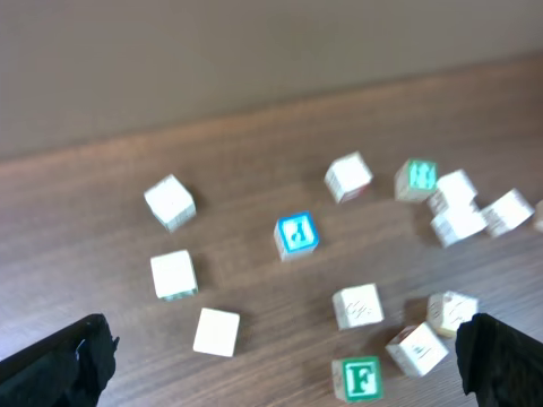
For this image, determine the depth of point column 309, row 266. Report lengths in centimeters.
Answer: 34.0 cm
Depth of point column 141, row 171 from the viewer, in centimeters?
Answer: 36.3 cm
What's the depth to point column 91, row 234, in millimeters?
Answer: 335 mm
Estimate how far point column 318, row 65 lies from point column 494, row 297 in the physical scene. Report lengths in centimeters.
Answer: 28.9 cm
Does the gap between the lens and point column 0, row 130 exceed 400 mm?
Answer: no
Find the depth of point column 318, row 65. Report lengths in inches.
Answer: 14.6 in
